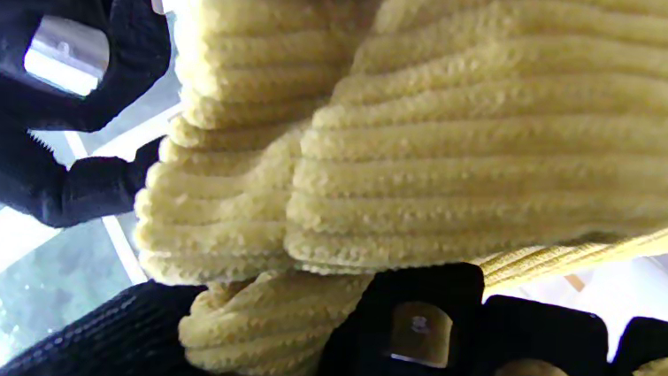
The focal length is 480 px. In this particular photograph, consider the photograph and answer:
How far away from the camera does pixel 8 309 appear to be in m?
0.477

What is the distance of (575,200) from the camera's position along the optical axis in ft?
0.266

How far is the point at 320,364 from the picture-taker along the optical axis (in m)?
0.100

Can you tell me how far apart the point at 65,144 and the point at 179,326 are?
0.558 m

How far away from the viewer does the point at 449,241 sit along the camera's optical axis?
0.271ft

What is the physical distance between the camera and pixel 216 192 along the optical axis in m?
0.089

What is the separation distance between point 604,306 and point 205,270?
44.1cm

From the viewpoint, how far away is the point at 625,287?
0.426m

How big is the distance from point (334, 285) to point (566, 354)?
0.046 meters

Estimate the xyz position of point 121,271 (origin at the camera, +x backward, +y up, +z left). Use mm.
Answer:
(-473, -80, 199)

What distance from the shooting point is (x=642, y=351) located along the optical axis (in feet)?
0.282

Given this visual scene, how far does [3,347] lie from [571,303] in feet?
1.711

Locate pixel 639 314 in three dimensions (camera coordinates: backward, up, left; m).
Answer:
(-0.412, -0.115, -0.280)

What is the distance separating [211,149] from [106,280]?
1.428ft

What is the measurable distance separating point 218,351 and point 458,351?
1.79 inches

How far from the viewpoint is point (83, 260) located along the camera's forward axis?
19.24 inches

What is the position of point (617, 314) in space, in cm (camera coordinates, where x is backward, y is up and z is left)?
(-41.6, -11.6, -26.0)

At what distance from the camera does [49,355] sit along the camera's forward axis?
85 millimetres
